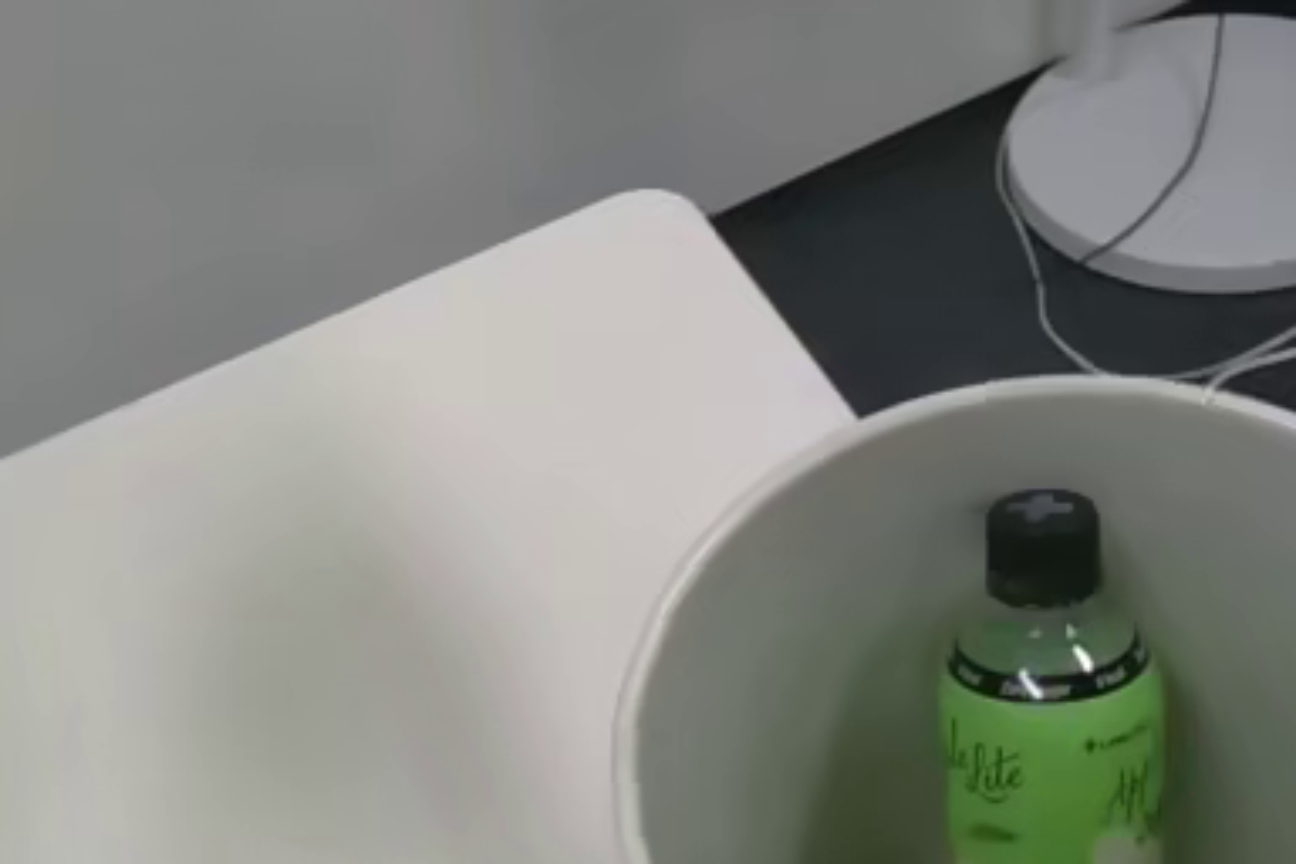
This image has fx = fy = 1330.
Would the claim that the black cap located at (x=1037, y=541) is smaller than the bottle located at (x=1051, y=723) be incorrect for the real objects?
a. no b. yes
a. no
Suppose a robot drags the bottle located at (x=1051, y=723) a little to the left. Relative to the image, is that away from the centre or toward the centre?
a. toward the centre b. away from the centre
a. toward the centre
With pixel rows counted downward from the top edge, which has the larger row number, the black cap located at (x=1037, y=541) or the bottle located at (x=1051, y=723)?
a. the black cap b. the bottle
b. the bottle
